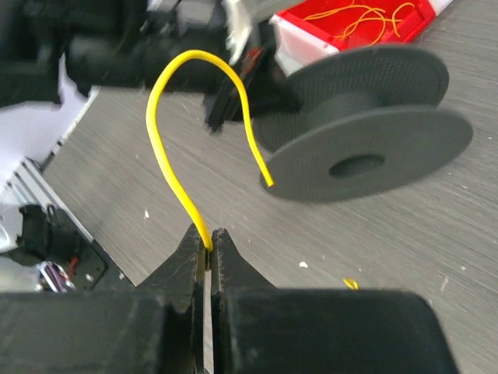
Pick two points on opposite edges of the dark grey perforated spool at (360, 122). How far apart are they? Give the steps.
Physical size ≈ 16.3 cm
Edges: (262, 145), (435, 105)
Apparent size = √((435 - 262)² + (145 - 105)²) = 178 px
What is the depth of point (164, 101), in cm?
64.6
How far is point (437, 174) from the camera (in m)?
0.395
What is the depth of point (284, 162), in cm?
29.8
